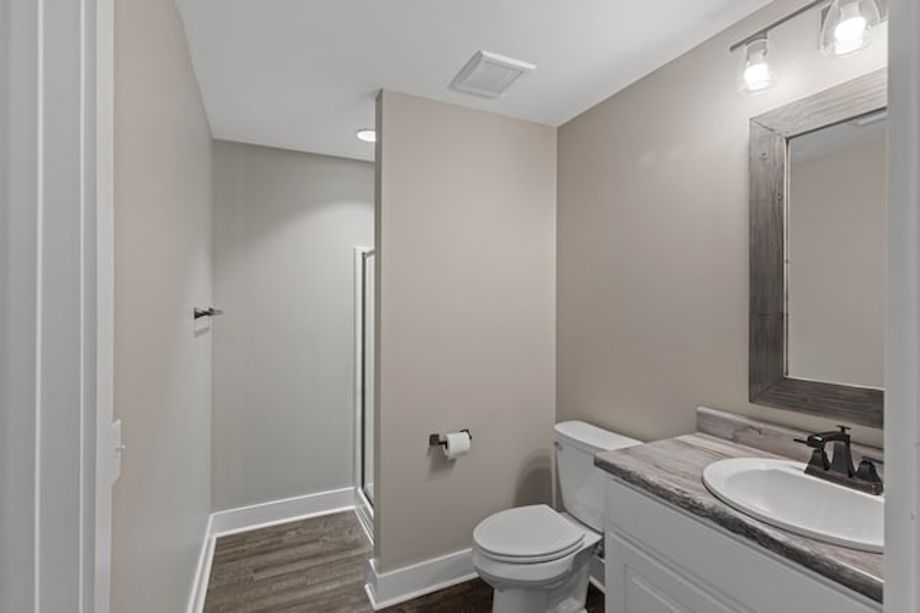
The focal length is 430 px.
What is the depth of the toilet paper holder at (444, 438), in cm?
204.3
